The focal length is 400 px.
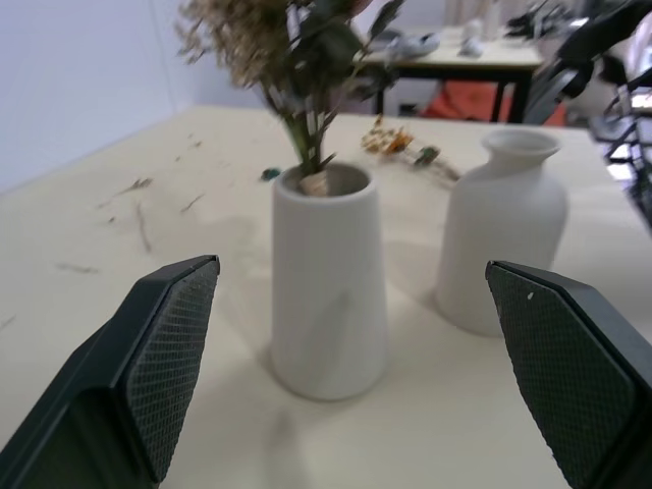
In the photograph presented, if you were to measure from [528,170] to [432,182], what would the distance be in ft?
0.959

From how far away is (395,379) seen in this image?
0.269 meters

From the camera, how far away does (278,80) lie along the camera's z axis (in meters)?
0.184

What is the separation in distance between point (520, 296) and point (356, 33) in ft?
0.475

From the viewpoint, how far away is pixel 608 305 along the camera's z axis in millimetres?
71

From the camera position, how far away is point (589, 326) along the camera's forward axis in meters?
0.067

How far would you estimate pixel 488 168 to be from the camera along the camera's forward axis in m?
0.265

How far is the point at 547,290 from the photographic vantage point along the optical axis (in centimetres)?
7.7

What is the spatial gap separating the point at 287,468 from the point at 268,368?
0.074 metres

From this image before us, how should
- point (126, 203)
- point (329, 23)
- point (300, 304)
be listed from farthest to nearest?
point (126, 203)
point (300, 304)
point (329, 23)

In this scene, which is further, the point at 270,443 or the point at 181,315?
the point at 270,443

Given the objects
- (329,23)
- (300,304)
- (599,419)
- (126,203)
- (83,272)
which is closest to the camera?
(599,419)

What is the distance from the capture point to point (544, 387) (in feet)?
0.251

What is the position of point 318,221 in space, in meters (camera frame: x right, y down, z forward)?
(-0.004, -0.012, 0.207)

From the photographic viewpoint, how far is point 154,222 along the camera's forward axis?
18.46 inches

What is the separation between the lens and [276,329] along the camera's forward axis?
0.253 m

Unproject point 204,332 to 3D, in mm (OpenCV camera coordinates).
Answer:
(-28, 20, 93)

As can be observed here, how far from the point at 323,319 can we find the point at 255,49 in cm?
14.4

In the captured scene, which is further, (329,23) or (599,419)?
(329,23)

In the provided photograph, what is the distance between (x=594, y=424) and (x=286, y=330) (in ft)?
0.635

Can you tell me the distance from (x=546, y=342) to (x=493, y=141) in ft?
0.708

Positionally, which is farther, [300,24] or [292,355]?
[292,355]

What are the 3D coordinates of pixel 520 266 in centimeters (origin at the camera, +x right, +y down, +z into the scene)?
(4.7, 0.5, 9.5)
